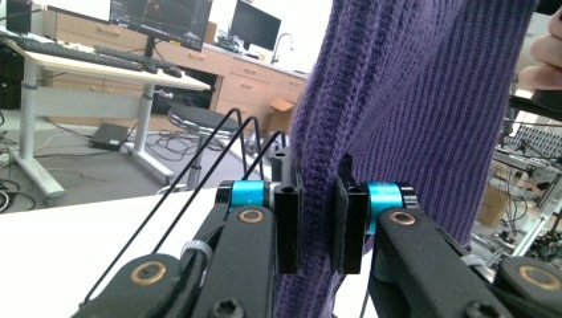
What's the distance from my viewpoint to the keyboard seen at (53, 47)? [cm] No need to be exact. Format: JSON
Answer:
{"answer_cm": 117}
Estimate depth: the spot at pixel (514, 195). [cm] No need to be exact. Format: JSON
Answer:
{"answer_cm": 314}
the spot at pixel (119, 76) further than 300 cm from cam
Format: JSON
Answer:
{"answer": false}
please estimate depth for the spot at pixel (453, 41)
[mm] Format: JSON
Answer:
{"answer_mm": 172}
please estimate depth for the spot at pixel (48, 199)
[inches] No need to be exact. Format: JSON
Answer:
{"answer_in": 51}
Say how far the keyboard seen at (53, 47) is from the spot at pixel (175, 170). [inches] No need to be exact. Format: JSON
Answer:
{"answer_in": 41}
